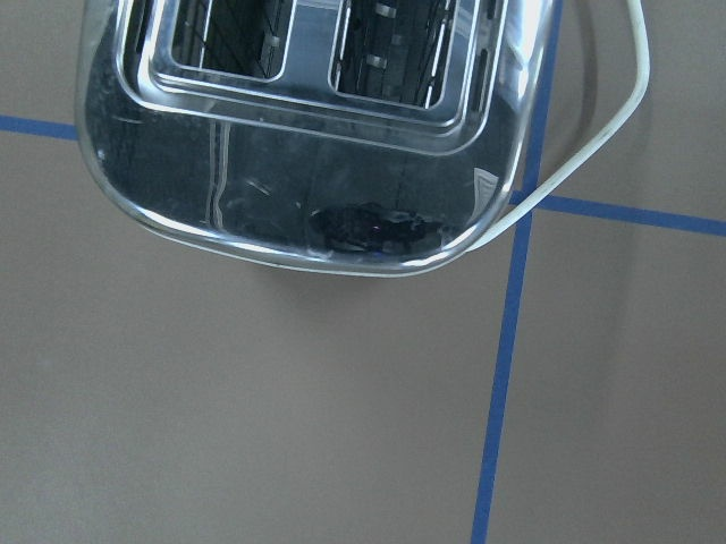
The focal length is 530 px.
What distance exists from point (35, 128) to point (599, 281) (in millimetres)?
395

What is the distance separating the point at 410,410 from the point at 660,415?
0.170 metres

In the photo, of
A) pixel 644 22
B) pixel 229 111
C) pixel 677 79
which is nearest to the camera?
pixel 229 111

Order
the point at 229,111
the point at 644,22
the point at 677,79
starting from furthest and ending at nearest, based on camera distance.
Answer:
the point at 677,79, the point at 644,22, the point at 229,111

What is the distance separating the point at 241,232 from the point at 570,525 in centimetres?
31.6

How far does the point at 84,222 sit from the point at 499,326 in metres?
0.289

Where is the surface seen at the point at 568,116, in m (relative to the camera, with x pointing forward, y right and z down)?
(0.356, 0.139, -0.107)

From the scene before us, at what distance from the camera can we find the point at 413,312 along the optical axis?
0.355m

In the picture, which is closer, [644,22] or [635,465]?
[644,22]

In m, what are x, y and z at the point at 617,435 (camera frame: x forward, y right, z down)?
(0.356, 0.172, 0.109)

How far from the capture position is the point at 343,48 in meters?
0.177

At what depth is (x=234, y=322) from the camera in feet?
1.166

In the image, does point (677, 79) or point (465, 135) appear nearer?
point (465, 135)

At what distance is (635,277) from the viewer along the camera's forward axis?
13.99 inches

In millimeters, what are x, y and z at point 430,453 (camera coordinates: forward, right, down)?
(356, 46, 121)

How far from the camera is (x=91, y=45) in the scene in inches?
6.78

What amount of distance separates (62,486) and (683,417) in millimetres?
423

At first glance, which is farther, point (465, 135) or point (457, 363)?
point (457, 363)

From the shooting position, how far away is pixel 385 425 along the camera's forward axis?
1.166 feet

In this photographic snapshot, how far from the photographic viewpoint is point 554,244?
0.355 meters

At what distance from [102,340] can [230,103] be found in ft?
0.814

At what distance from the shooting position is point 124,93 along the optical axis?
171mm

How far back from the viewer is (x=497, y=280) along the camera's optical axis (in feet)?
1.166
